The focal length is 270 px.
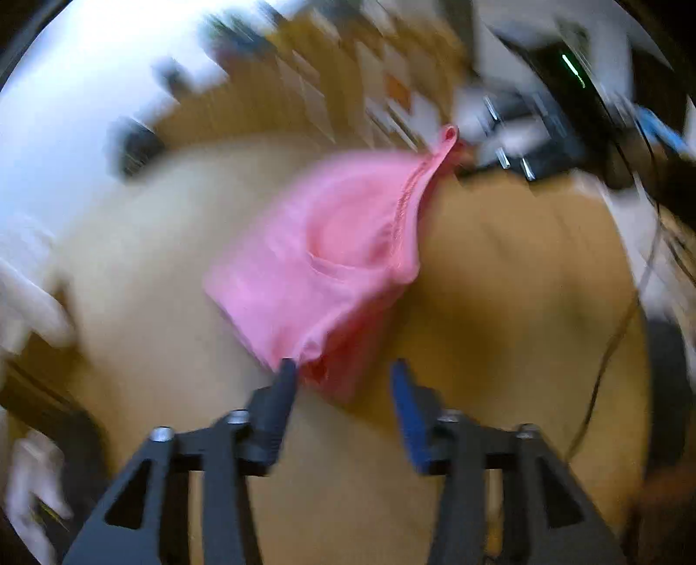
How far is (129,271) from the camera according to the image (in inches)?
15.23

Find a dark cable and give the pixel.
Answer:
(600, 378)

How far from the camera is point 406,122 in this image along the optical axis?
0.471 meters

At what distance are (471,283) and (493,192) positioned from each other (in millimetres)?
206

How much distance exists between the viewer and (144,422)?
0.664 feet

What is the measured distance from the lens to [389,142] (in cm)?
52.6

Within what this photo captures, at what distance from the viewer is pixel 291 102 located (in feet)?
1.772

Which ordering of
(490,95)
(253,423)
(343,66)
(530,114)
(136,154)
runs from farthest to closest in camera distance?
(136,154) > (343,66) > (490,95) > (530,114) > (253,423)

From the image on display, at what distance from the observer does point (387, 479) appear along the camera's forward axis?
6.19 inches

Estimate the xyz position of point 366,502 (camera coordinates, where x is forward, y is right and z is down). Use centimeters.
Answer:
(14.8, 1.6, 14.9)

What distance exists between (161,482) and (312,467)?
152mm

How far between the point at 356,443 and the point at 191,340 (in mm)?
209

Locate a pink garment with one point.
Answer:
(330, 243)

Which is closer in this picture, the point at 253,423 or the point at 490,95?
the point at 253,423

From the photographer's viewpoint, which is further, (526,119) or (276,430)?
(526,119)

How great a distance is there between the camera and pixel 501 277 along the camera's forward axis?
25.1 centimetres

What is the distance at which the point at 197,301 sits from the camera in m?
0.298

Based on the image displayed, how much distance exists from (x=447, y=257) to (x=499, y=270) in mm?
61

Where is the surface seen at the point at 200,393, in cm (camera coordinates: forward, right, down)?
(22.0, -13.9, 9.7)

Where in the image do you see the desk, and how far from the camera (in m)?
(500, 270), 0.257 m
